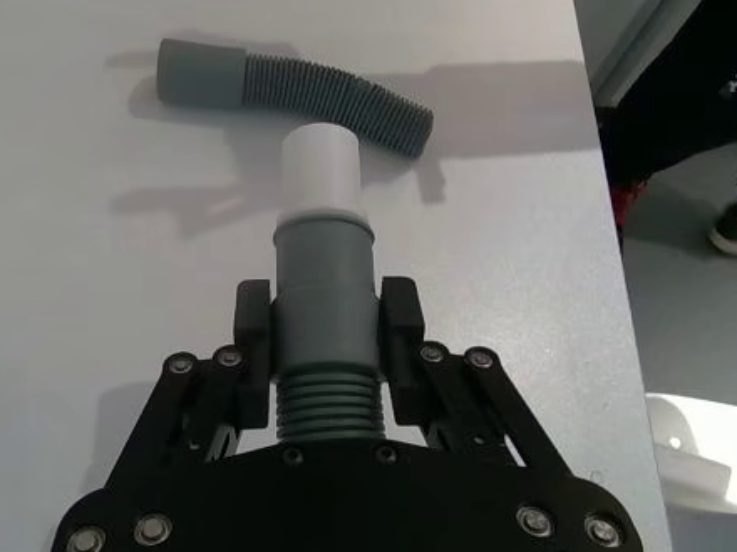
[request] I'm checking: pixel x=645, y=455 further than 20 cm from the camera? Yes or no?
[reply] Yes.
